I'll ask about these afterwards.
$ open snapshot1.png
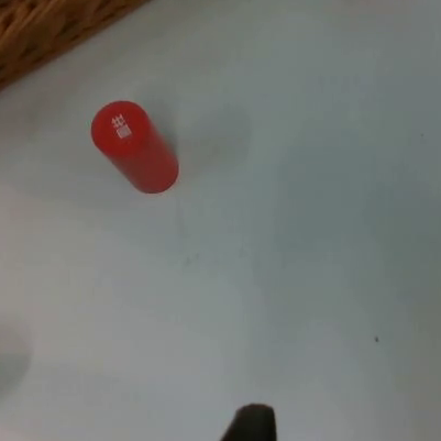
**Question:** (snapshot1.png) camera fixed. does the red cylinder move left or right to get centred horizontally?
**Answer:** Right

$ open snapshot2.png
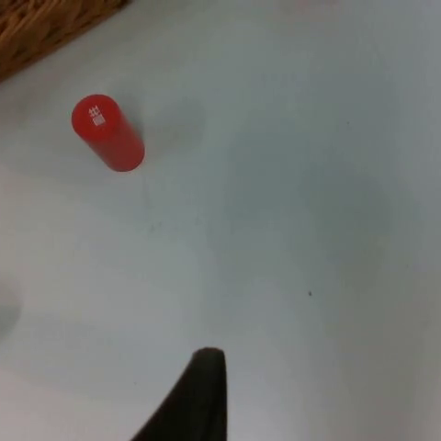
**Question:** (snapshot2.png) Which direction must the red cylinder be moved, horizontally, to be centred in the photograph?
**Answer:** Right

